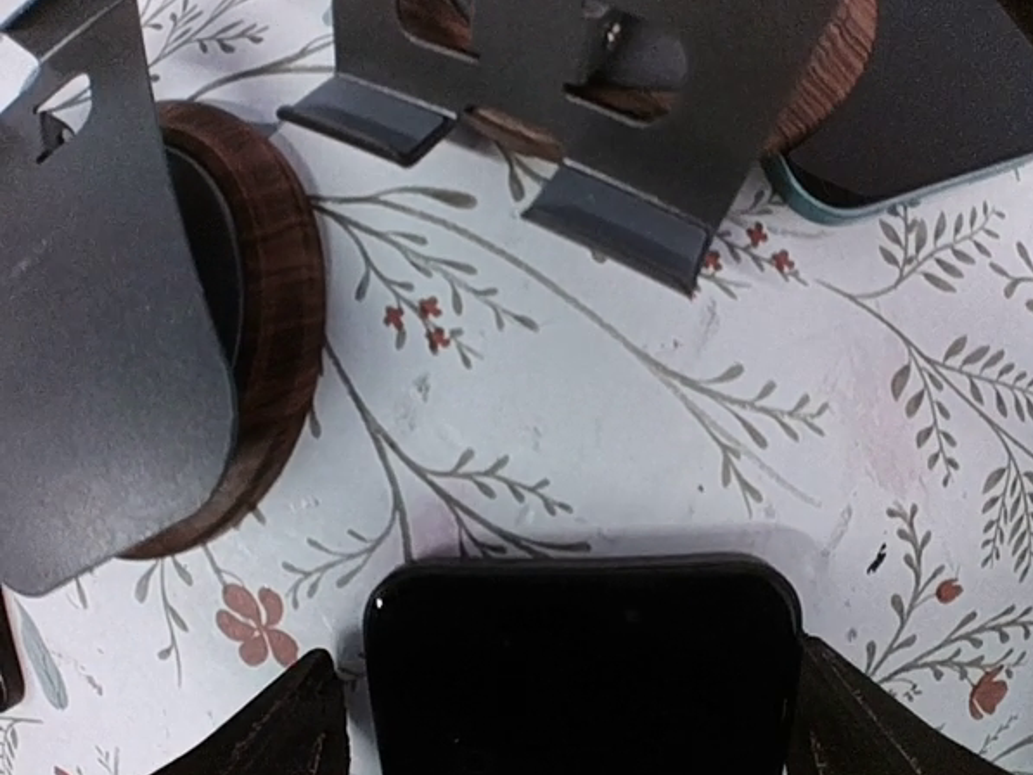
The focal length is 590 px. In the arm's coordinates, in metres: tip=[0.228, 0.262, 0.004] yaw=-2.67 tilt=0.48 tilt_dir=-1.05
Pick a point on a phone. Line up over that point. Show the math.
Phone: at (597, 678)
Spot straight below the gripper: (564, 681)
Error right in the picture ≈ 0.006 m
Error up in the picture ≈ 0.004 m
Picture right, in the arm's axes = (cos(yaw), sin(yaw)) = (cos(-2.67), sin(-2.67)) = (-0.891, -0.454)
Picture up, in the arm's axes = (-sin(yaw), cos(yaw)) = (0.454, -0.891)
Move = error right · picture right + error up · picture up = 0.006 · (-0.891, -0.454) + 0.004 · (0.454, -0.891) = (-0.004, -0.006) m
Goal = tip + move = (0.228, 0.262) + (-0.004, -0.006) = (0.224, 0.256) m
Distance to move = √((-0.004)² + (-0.006)²) = 0.007 m
Lined up before the move (within 0.02 m)? 0.007 < 0.02, so yes
